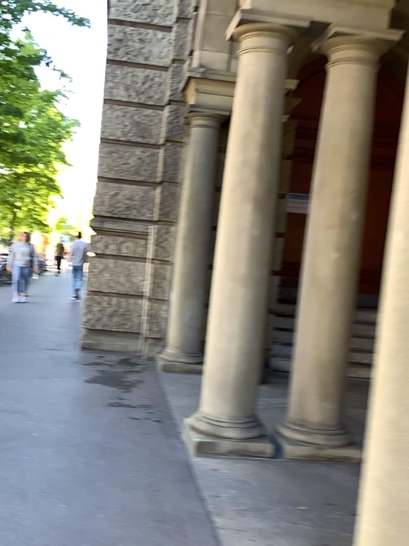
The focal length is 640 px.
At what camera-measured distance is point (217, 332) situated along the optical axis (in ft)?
15.6

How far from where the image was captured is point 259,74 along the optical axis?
464 centimetres

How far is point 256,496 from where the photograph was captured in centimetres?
382

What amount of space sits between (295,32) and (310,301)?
1.99 m

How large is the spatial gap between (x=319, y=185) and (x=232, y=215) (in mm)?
684

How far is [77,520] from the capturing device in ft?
10.8

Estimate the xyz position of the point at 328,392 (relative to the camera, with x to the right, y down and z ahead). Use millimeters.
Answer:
(913, 878, 4757)

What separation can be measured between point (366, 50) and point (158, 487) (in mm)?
3400

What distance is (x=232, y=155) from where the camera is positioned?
461 centimetres

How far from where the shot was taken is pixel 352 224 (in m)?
4.76

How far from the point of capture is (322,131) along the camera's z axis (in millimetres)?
4730

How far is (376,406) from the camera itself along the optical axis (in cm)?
185

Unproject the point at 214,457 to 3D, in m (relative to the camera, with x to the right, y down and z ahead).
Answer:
(0.07, 1.28, 4.44)

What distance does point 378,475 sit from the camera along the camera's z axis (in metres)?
1.81

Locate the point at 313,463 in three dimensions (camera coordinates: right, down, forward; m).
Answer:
(0.76, 1.33, 4.47)

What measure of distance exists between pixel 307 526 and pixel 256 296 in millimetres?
1713
